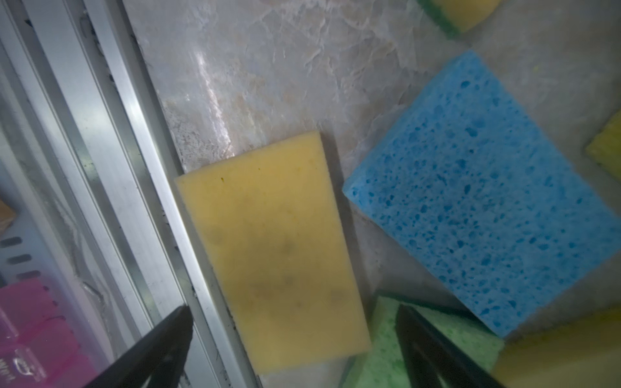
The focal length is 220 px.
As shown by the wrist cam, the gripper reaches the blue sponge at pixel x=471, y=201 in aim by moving up.
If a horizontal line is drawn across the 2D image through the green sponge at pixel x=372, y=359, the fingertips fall above it.
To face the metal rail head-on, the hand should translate 8.5 cm to the left and 3.5 cm up.
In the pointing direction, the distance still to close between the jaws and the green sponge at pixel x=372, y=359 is 1.3 cm.
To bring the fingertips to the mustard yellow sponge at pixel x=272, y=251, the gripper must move 1.4 cm to the left, 1.1 cm up and 2.8 cm forward.
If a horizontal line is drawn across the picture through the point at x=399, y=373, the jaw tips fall above it.
